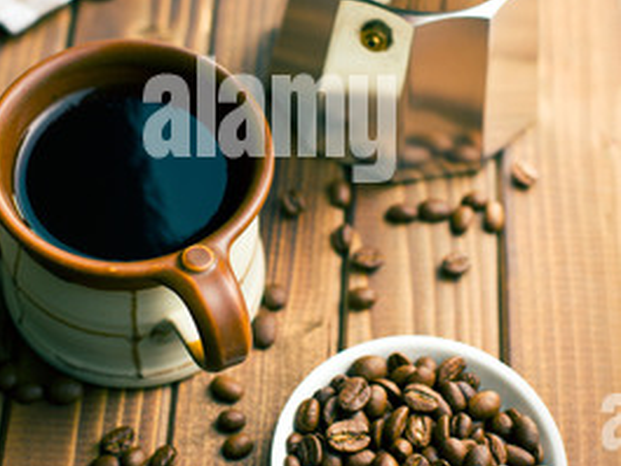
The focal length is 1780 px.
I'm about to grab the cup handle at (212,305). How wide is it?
17mm

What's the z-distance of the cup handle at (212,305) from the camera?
546mm

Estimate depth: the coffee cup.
592mm

